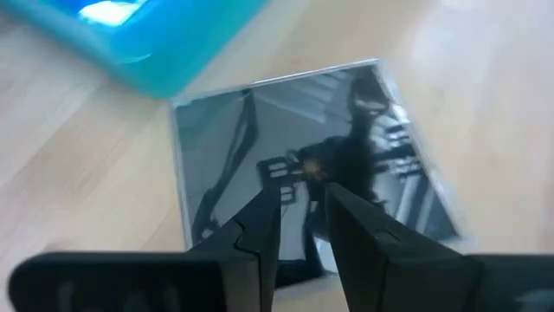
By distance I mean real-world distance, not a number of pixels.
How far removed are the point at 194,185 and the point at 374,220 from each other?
0.111 meters

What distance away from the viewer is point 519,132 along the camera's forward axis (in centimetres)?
17.5

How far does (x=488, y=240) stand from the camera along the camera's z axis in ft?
0.485

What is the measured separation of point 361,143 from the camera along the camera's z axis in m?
0.170

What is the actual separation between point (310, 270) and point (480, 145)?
0.130m

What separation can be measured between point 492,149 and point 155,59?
205mm

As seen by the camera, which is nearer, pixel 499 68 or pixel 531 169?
pixel 531 169

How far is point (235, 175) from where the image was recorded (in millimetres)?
161

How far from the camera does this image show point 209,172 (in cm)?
16.2

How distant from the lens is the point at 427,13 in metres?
0.217

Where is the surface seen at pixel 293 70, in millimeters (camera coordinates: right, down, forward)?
(12, -58, 193)

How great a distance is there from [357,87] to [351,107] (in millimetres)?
17

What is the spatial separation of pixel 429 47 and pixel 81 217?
251mm

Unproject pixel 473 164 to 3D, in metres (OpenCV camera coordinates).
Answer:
(0.118, 0.005, 0.166)

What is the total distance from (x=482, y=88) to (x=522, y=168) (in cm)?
5.8

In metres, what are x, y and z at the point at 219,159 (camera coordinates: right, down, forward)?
(-0.033, 0.002, 0.166)

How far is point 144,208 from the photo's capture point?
0.502 ft

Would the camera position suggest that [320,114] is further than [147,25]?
Yes

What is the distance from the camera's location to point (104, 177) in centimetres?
16.0

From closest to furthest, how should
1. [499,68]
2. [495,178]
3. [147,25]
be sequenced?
[147,25], [495,178], [499,68]

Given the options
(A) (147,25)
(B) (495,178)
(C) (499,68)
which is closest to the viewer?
(A) (147,25)

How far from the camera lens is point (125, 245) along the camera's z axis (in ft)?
0.475
